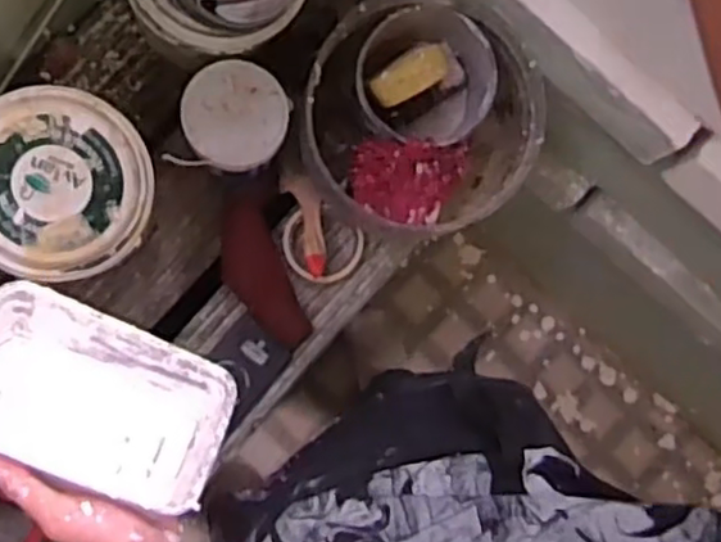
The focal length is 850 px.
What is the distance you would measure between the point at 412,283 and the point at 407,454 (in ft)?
3.472

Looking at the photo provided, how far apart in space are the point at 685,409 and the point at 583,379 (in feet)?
0.684

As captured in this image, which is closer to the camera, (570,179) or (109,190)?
(109,190)

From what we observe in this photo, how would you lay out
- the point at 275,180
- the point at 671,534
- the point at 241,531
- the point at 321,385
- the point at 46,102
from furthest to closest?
the point at 321,385 > the point at 275,180 > the point at 46,102 > the point at 241,531 > the point at 671,534

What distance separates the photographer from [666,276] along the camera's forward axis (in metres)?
1.111

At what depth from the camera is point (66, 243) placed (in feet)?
2.670

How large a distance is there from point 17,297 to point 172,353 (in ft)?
0.357

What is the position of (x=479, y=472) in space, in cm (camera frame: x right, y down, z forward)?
(7.2, 12.2, 51.7)

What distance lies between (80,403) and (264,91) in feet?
1.360

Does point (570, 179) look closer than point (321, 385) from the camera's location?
Yes

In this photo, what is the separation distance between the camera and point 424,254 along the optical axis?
1.617 metres

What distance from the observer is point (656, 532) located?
37.6cm

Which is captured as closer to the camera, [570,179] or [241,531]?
[241,531]

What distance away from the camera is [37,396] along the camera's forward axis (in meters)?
0.568

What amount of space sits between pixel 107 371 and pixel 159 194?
45.6cm

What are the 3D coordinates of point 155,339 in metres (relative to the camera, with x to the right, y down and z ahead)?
(-0.141, 0.047, 0.587)

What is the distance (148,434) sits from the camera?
1.914 feet

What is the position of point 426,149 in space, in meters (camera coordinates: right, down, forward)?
(0.070, -0.129, 0.898)

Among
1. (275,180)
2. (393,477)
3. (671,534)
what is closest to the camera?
(671,534)

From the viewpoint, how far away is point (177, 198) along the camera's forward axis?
40.44 inches

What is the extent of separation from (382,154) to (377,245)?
0.153 meters

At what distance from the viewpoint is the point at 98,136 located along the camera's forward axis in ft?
2.685

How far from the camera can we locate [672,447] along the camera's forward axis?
1640 millimetres
